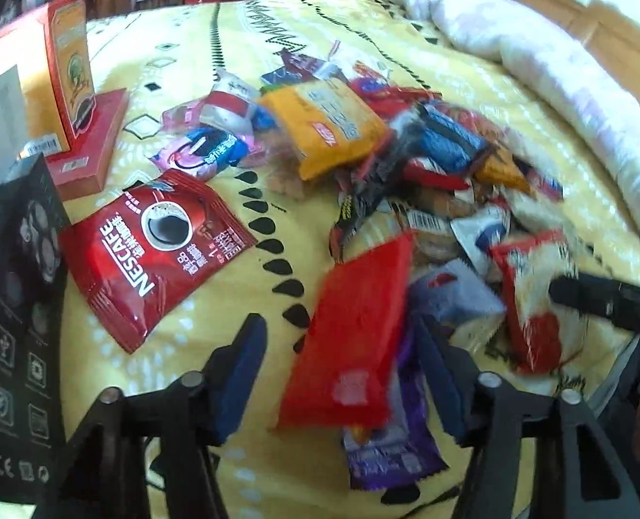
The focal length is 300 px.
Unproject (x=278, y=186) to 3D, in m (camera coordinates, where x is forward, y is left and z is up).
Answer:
(0.213, 0.031, 0.054)

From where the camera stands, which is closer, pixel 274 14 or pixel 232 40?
pixel 232 40

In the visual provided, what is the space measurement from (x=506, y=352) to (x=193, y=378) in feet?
0.55

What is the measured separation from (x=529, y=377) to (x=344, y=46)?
437 millimetres

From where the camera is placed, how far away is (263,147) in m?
0.22

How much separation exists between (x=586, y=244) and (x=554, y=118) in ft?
1.08

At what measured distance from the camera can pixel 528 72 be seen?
39.2 centimetres

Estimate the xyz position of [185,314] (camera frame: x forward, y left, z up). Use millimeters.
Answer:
(146, 72, -30)

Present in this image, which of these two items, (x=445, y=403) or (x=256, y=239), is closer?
(x=445, y=403)

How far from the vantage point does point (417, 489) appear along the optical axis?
10.0 cm

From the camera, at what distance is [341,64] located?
329 millimetres

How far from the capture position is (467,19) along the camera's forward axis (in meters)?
0.49

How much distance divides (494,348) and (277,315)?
5.08 inches

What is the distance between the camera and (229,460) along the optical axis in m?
0.10

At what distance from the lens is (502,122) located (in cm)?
37.7

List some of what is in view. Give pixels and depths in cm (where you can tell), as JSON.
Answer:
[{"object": "black box", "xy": [17, 328]}, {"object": "yellow patterned cover", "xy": [186, 50], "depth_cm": 36.0}]

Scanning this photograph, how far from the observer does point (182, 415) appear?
0.201ft

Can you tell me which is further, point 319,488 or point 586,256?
point 586,256
